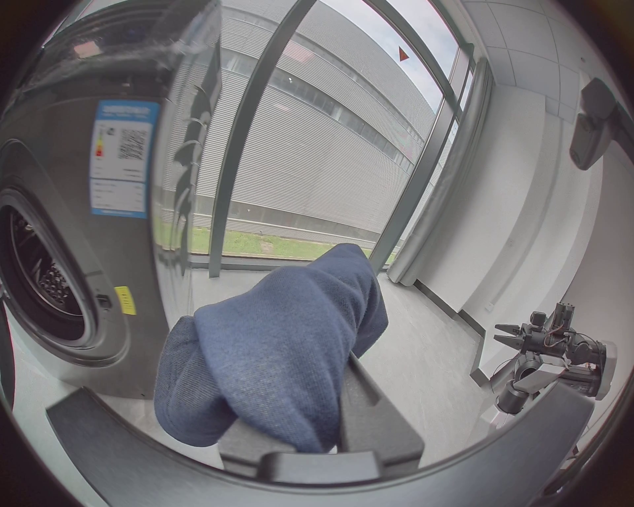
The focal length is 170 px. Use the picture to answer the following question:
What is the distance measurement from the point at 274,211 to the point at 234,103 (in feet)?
2.099

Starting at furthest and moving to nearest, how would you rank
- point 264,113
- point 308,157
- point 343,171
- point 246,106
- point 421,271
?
point 421,271 > point 343,171 > point 308,157 > point 264,113 > point 246,106

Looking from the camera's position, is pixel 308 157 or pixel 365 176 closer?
pixel 308 157

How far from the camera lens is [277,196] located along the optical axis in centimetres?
99.7

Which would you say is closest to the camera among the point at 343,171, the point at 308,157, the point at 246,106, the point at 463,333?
the point at 246,106

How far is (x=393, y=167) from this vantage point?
128.7 cm

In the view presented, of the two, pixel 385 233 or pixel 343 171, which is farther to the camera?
pixel 385 233

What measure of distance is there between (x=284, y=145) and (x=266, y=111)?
207mm

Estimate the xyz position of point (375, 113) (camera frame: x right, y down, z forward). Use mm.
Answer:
(393, -943, 917)

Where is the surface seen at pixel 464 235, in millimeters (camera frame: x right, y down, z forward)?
(1531, -185, 1431)

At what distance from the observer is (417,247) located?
5.165ft

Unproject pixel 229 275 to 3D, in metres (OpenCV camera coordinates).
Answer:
(-0.525, 0.135, 0.967)

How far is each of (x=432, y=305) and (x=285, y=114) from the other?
2.161 m

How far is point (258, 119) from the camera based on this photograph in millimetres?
707

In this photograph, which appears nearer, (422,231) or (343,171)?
(343,171)

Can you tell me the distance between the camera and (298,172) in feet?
3.208

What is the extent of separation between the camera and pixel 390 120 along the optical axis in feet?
3.243

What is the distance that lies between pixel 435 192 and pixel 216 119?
1802 millimetres

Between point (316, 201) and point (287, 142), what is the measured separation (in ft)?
1.419

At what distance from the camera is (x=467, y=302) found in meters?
1.584

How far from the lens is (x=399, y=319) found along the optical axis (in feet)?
3.964

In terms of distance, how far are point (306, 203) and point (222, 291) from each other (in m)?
0.751

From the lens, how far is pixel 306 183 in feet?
3.411
